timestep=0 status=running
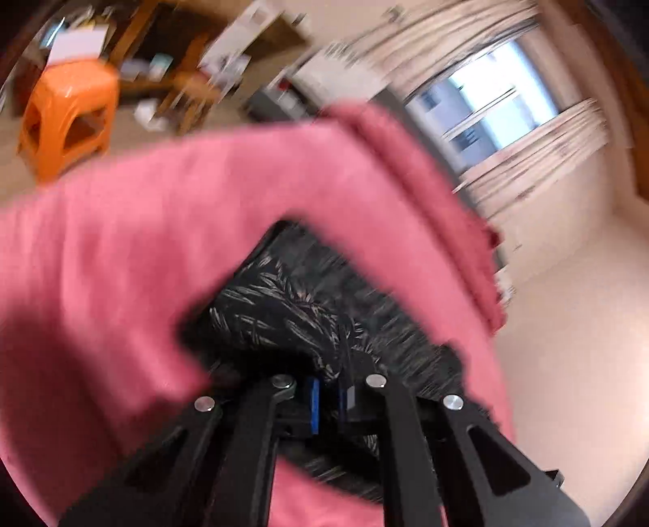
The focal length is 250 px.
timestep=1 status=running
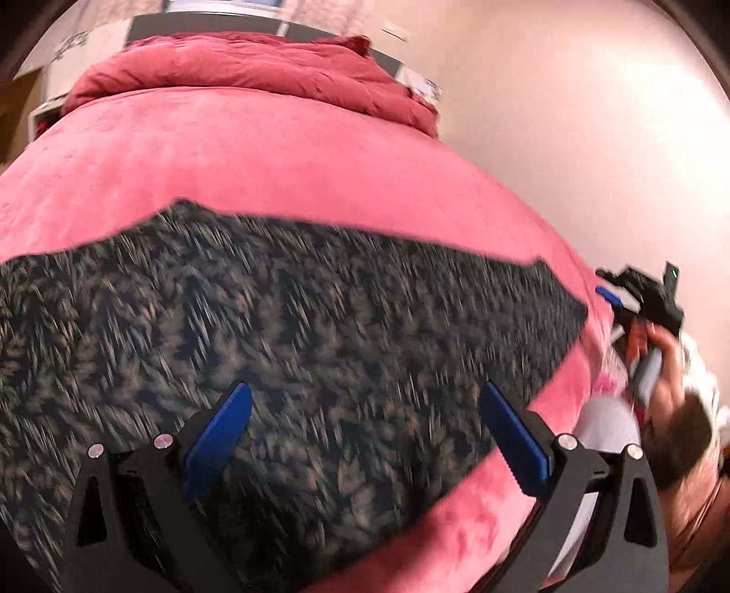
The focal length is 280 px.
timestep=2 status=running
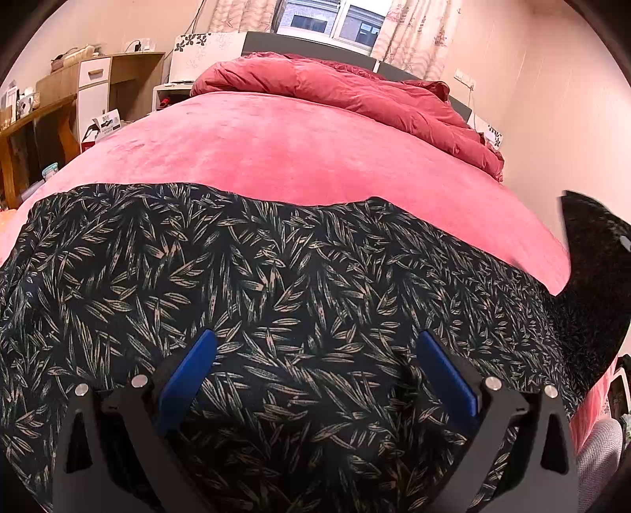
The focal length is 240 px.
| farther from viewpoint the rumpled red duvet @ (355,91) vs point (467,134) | point (467,134) |
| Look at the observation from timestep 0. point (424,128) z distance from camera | 1.460 meters |
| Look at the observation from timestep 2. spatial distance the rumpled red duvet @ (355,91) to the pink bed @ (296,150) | 0.801 meters |
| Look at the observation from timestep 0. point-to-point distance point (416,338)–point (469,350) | 0.447 meters |
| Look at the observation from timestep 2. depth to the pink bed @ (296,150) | 0.303 meters |
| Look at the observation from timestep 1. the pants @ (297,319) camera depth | 0.168 meters |
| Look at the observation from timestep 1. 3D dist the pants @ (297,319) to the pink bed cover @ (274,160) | 0.268 meters |
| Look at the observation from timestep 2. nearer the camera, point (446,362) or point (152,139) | point (446,362) |
